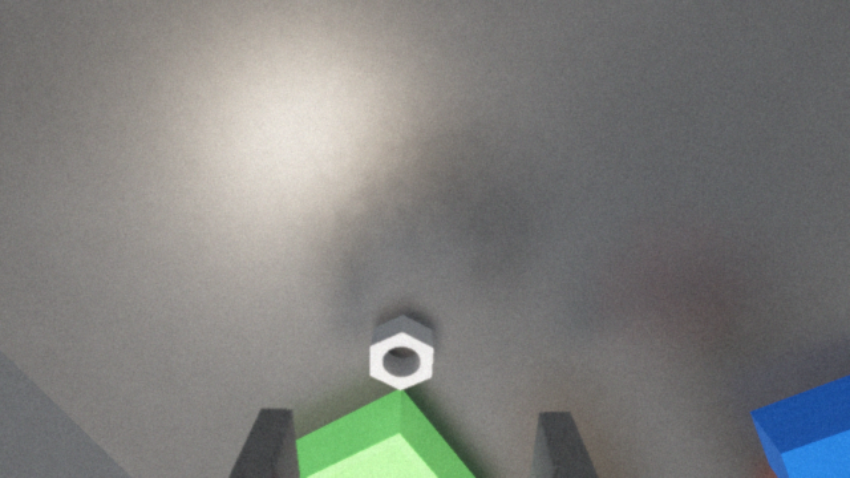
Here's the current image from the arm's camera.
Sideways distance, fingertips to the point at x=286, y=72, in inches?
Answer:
left 1.3
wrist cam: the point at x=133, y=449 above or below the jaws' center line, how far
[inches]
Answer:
down 2.0
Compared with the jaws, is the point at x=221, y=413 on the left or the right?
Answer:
left
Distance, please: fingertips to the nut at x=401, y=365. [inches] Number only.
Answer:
1.7
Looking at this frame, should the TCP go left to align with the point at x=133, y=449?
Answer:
Yes.
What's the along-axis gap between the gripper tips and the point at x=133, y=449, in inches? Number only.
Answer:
1.8
